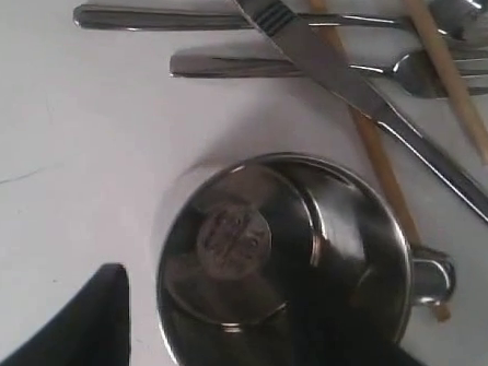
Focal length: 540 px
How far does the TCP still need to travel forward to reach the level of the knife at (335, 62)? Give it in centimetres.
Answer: About 15 centimetres, forward only.
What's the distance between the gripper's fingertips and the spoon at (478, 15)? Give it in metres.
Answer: Around 0.21 metres, I'd say.
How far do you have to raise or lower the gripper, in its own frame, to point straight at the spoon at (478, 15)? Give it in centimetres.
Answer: It's 5 centimetres up.
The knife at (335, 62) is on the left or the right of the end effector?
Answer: Right.
